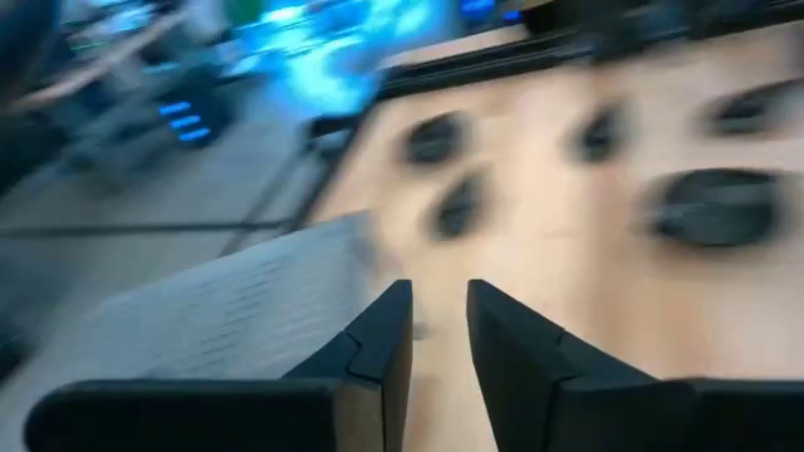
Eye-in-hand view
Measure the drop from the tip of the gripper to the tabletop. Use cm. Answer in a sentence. The fingertips are 20.1 cm off the tabletop.
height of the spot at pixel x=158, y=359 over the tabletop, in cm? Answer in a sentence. The spot at pixel x=158, y=359 is 13.6 cm above the tabletop.
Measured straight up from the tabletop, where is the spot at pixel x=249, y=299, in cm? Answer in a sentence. The spot at pixel x=249, y=299 is 13.6 cm above the tabletop.
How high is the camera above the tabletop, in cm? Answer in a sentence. The camera is 28.8 cm above the tabletop.
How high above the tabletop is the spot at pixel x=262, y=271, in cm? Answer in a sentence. Relative to the tabletop, the height of the spot at pixel x=262, y=271 is 13.6 cm.
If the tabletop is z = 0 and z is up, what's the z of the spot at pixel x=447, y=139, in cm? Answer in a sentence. Measured up from the tabletop, the spot at pixel x=447, y=139 is at 1.6 cm.
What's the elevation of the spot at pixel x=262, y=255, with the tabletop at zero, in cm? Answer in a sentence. Relative to the tabletop, the height of the spot at pixel x=262, y=255 is 13.6 cm.
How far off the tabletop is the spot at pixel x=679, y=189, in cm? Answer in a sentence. Relative to the tabletop, the height of the spot at pixel x=679, y=189 is 3.1 cm.
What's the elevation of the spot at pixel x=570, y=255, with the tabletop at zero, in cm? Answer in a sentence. The spot at pixel x=570, y=255 is 0.0 cm above the tabletop.
